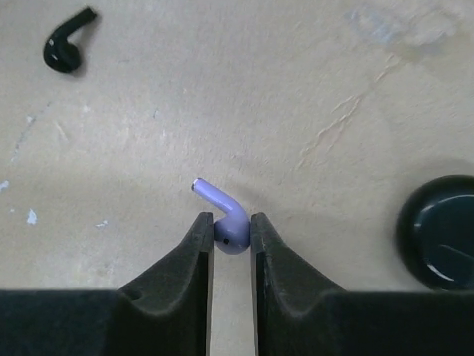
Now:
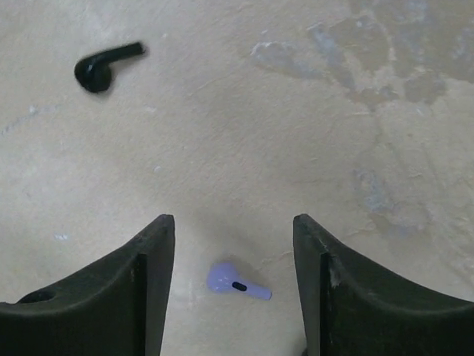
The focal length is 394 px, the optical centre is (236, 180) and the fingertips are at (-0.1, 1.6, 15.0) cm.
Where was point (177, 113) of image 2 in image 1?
[150, 53]
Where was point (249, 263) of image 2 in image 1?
[290, 163]
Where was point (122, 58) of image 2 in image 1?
[78, 29]
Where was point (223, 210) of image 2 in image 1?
[236, 120]
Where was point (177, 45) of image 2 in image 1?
out of view
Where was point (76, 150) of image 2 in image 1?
[80, 135]
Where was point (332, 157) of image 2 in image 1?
[315, 13]
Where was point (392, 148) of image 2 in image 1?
out of view
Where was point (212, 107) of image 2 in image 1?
[178, 30]
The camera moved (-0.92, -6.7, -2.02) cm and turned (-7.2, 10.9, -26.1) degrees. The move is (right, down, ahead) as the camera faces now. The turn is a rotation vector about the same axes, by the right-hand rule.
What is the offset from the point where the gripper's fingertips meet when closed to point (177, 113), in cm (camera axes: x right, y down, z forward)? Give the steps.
Match in image 1: (150, 53)
Lens distortion: small
Corrected for the turn = (150, 53) rotated by (7.2, -10.9, 26.1) degrees = (148, -57)
Disparity in y = -57 - 113 = -170 px
Pixels from centre = -57 - 180 = -237 px
Depth = (focal length * move down - pixels from centre * move ahead) / disparity = (394 * (-6.7) - (-237) * (-2.02)) / (-170) = (-2639.8 - 478.74) / (-170) = -3118.54 / (-170) = 18.3 cm
Right of the camera = (x - centre x) * depth / focal length = (177 - 236) * 18.3 / 394 = -2.7 cm
Down from the camera = (y - centre y) * depth / focal length = (113 - 180) * 18.3 / 394 = -3.1 cm
From the fingertips = (right, down, depth) - fingertips = (-2.7, -3.1, 18.3) - (-0.1, 1.6, 15.0) = (-2.6, -4.7, 3.3) cm
Would closing now pinch that exact spot? no
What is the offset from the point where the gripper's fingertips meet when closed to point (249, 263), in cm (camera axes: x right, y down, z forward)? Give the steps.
Match in image 1: (290, 163)
Lens distortion: small
Corrected for the turn = (290, 163) rotated by (7.2, -10.9, 26.1) degrees = (230, 124)
Disparity in y = 124 - 263 = -139 px
Pixels from centre = 124 - 180 = -56 px
Depth = (focal length * move down - pixels from centre * move ahead) / disparity = (394 * (-6.7) - (-56) * (-2.02)) / (-139) = (-2639.8 - 113.12) / (-139) = -2752.92 / (-139) = 19.8 cm
Right of the camera = (x - centre x) * depth / focal length = (249 - 236) * 19.8 / 394 = 0.7 cm
Down from the camera = (y - centre y) * depth / focal length = (263 - 180) * 19.8 / 394 = 4.2 cm
From the fingertips = (right, down, depth) - fingertips = (0.7, 4.2, 19.8) - (-0.1, 1.6, 15.0) = (0.8, 2.6, 4.8) cm
Would closing now pinch that exact spot? no
